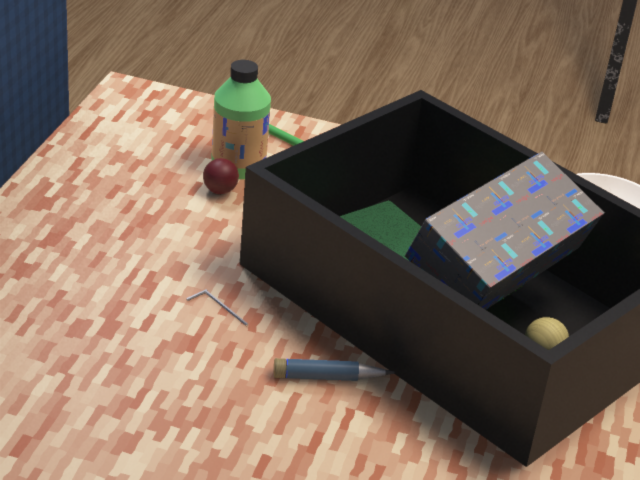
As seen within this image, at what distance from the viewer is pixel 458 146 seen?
4.826 ft

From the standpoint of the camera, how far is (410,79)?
135.33 inches

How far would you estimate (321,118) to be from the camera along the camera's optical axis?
3242mm

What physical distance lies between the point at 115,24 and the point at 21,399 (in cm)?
244.2

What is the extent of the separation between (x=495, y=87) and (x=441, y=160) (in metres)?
1.99

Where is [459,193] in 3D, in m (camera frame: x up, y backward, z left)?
(0.051, -1.496, -0.153)

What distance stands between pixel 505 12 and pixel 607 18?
291mm

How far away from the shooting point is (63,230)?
4.700 feet

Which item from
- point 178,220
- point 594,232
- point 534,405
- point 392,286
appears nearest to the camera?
point 534,405

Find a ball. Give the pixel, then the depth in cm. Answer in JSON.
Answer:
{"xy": [220, 176], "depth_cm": 148.6}

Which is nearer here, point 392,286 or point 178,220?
point 392,286

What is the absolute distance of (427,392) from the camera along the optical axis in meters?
1.27

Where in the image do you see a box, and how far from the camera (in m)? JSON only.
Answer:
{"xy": [505, 231], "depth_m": 1.273}

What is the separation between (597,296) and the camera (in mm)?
1405

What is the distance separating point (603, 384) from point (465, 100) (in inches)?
86.02

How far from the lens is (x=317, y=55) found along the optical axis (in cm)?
349.9

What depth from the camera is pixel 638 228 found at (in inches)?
52.53

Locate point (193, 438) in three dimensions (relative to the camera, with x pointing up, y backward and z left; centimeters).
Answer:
(-17.5, -119.8, 11.1)

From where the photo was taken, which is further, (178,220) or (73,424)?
(178,220)
